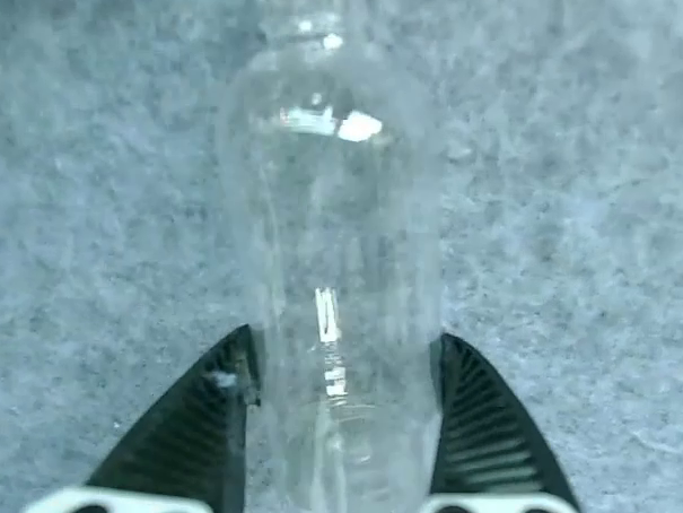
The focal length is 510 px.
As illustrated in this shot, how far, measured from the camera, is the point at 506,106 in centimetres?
11.1

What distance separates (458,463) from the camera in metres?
0.085

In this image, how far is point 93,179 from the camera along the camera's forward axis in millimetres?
121

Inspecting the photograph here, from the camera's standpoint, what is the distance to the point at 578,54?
0.348 ft

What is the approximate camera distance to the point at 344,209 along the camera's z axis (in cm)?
11.6

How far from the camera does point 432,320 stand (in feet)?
0.423

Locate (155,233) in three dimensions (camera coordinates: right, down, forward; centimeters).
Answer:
(-4.6, -0.6, 12.7)

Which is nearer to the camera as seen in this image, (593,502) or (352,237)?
(352,237)

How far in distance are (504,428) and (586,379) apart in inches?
2.44

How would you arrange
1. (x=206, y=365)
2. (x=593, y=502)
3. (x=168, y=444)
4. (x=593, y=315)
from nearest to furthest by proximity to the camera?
(x=168, y=444)
(x=206, y=365)
(x=593, y=315)
(x=593, y=502)

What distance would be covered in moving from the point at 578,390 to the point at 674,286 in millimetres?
37

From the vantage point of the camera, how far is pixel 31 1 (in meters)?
0.106

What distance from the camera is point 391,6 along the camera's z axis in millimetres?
104

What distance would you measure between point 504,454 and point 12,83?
0.413 feet

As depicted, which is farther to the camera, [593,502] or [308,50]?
[593,502]

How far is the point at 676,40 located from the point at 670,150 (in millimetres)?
23

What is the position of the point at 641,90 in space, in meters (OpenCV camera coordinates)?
(0.064, -0.035, 0.108)
